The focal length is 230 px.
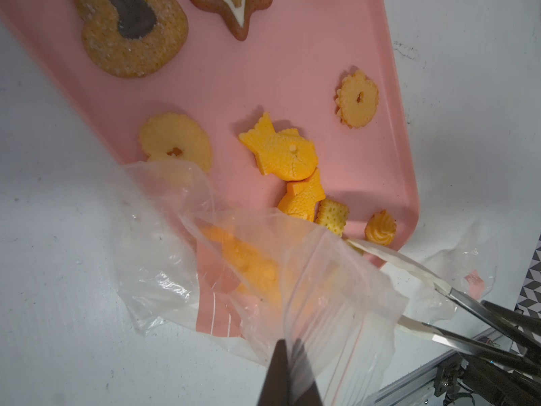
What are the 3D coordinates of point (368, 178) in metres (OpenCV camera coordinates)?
(0.102, -0.023, 0.236)

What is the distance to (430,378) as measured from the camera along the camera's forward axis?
1.398 feet

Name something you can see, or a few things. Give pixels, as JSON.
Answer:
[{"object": "orange fish", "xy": [251, 268]}, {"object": "clear resealable bag", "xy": [320, 281]}]

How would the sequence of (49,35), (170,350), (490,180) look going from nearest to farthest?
(49,35), (170,350), (490,180)

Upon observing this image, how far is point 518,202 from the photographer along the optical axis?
437 mm

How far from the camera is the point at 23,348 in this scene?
135 mm

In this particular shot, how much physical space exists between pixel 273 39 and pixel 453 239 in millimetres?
371

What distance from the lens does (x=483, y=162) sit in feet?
1.124

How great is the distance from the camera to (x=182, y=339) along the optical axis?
18.2 centimetres

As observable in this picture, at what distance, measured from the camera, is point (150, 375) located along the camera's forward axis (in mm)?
175

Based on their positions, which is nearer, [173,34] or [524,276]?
[173,34]

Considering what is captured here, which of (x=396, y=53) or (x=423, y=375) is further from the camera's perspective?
(x=423, y=375)

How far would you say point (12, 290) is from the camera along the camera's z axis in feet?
0.422

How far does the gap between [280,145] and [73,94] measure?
12.3 centimetres

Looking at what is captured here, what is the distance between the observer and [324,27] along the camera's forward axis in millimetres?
182

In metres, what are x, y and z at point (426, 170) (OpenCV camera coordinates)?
(0.195, -0.038, 0.283)

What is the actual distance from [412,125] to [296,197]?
0.171 metres

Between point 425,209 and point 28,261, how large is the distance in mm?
382
